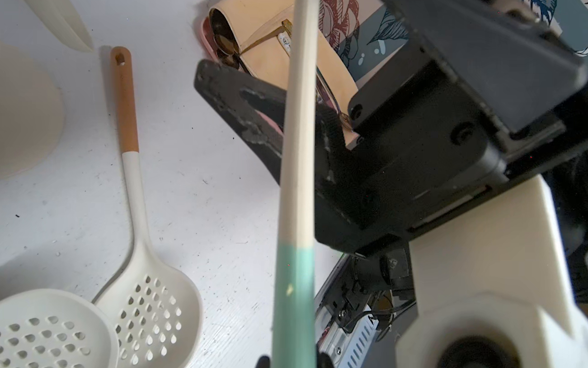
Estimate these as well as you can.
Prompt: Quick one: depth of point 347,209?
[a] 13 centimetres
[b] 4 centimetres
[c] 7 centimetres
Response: [a] 13 centimetres

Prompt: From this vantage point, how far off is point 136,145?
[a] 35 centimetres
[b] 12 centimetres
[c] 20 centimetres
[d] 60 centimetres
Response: [a] 35 centimetres

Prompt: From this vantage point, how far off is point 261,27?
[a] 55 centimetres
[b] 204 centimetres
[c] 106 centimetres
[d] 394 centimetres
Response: [a] 55 centimetres

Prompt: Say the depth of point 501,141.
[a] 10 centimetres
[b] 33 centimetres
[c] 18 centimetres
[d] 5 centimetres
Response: [a] 10 centimetres

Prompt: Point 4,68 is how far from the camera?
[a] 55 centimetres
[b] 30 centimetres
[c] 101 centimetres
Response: [b] 30 centimetres

